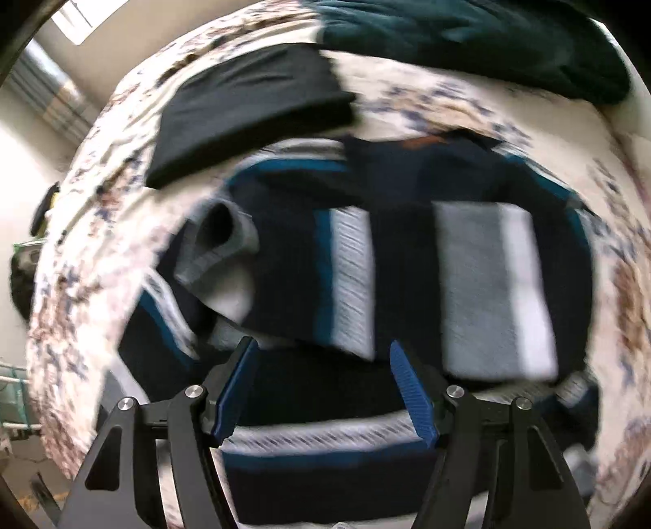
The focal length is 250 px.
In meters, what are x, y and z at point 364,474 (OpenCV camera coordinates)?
(0.029, 0.140, 0.137)

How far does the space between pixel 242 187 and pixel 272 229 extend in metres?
0.058

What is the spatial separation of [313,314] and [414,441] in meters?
0.116

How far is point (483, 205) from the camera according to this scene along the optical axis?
0.172 meters

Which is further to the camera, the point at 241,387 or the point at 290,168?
the point at 290,168

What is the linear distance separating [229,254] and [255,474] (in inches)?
6.87

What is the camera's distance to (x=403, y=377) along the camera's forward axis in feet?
0.305

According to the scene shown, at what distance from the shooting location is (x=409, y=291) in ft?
0.555

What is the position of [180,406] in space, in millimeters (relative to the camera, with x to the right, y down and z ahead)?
(-44, 40, 61)

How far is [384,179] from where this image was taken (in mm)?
202

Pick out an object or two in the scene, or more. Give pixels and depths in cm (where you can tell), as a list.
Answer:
- blanket [431,98]: 22.9 cm
- folded black garment [248,110]: 23.6 cm
- dark teal garment [468,45]

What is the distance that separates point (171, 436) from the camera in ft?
0.160

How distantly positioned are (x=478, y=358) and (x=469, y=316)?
0.030 m

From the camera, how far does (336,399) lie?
159 millimetres

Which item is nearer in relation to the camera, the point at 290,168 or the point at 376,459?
the point at 376,459

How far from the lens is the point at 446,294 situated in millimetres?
163

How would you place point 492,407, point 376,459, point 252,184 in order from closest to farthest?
1. point 492,407
2. point 376,459
3. point 252,184

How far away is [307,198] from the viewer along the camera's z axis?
0.200m
